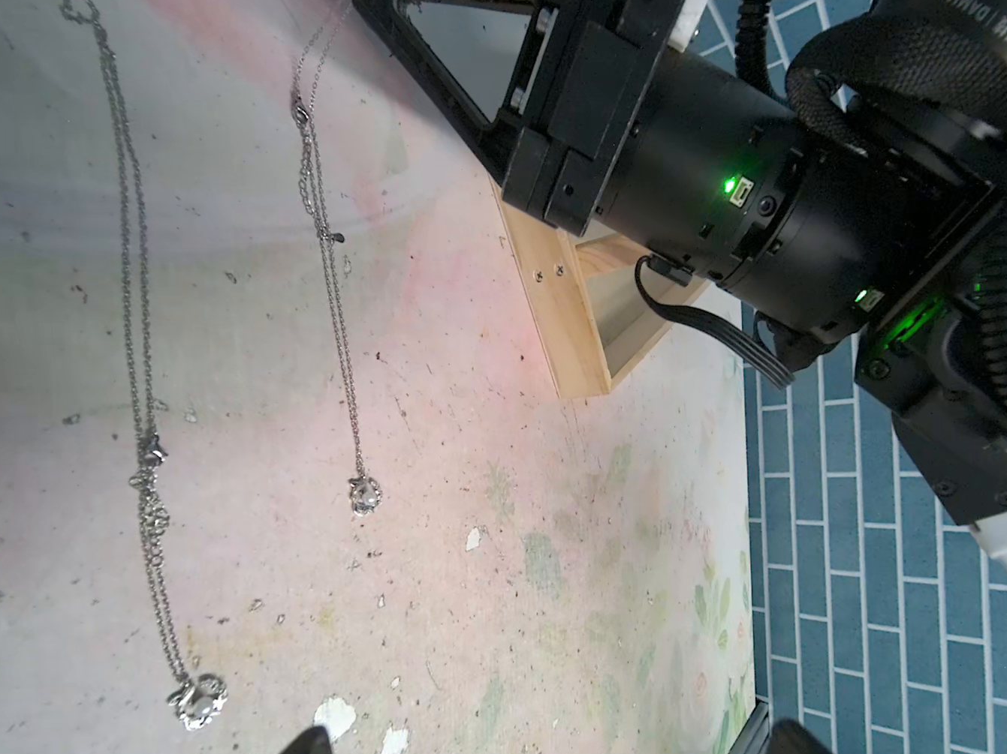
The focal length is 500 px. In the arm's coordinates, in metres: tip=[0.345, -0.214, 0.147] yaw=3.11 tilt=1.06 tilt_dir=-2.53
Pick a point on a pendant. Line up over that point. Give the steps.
Pendant: at (199, 700)
Going straight down, the gripper lands at: (226, 624)
Offset right in the picture: about -0.007 m
Offset up in the picture: about -0.021 m
Picture right, in the arm's axes = (cos(yaw), sin(yaw)) = (cos(3.11), sin(3.11)) = (-1.000, 0.032)
Picture up, in the arm's axes = (-sin(yaw), cos(yaw)) = (-0.032, -1.000)
Move = offset right * picture right + offset up * picture up = -0.007 * (-1.000, 0.032) + (-0.021) * (-0.032, -1.000) = (0.008, 0.021) m
Target = tip + move = (0.345, -0.214) + (0.008, 0.021) = (0.353, -0.193) m
Distance to move = sqrt(0.008^2 + 0.021^2) = 0.022 m
Lined up to begin with (within 0.02 m)? 0.022 >= 0.02, so no
